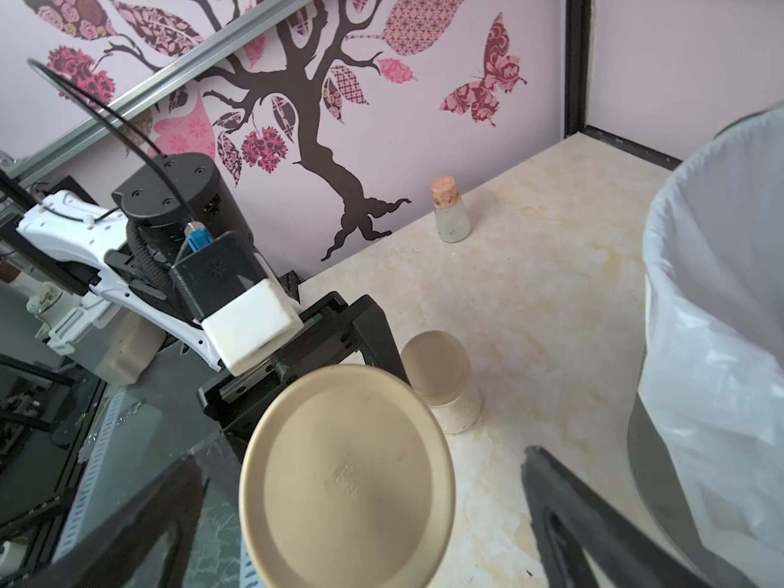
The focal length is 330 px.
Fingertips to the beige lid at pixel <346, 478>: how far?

Roughly 3.5cm.

